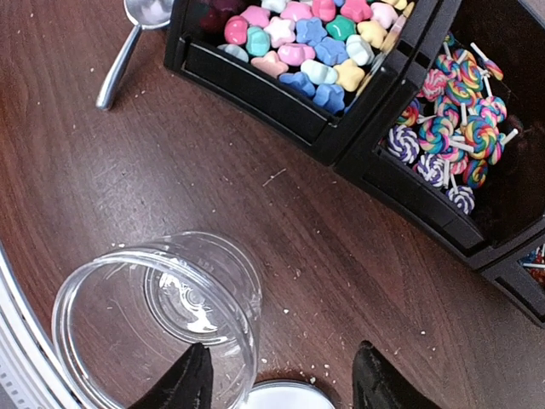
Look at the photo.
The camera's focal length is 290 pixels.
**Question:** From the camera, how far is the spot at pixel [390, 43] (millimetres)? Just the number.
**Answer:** 124

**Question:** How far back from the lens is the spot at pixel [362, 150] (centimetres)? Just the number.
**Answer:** 14.0

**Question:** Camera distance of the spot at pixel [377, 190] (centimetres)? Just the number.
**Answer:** 15.4

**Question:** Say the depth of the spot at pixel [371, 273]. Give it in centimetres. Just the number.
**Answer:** 18.7

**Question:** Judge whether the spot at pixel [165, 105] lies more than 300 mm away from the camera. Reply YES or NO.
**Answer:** NO

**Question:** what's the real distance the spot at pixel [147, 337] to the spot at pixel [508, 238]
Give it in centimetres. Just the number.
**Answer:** 25.0

